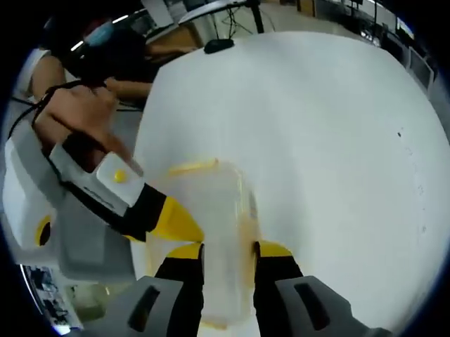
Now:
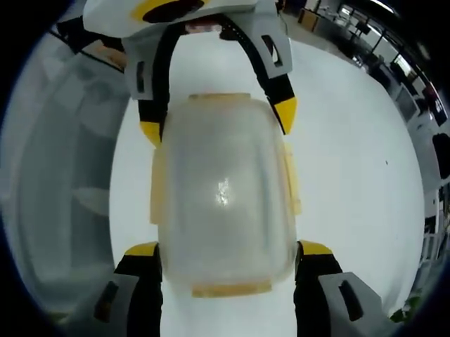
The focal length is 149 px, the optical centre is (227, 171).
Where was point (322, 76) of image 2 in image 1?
[307, 59]
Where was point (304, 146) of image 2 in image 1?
[277, 135]
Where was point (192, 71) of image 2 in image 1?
[183, 93]
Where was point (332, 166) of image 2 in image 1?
[315, 149]
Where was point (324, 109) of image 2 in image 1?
[306, 92]
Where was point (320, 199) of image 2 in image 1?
[297, 187]
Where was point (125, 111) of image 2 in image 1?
[139, 136]
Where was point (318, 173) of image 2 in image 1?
[294, 159]
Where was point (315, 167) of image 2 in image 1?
[290, 154]
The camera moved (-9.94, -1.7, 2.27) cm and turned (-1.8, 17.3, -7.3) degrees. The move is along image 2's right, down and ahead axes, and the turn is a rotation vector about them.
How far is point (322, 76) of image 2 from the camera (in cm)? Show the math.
In image 1: (307, 59)
Lens distortion: too large to triangulate
Estimated depth ≈ 27.4 cm
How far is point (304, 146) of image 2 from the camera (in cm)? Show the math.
In image 1: (277, 135)
Lens distortion: too large to triangulate
Estimated depth ≈ 20.2 cm
